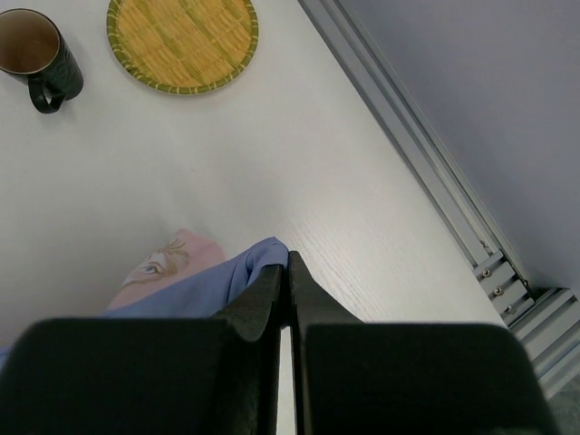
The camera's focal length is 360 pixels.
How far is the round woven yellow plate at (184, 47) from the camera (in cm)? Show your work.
Physical span ≈ 17.0 cm
Opposite edges: (111, 47), (256, 47)
Span in pixels = 256 - 111 = 145 px
Distance = focal length × physical span / span in pixels = 360 × 17.0 / 145 = 42.2 cm
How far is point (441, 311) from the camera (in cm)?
44.5
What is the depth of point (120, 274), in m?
0.393
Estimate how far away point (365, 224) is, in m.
0.447
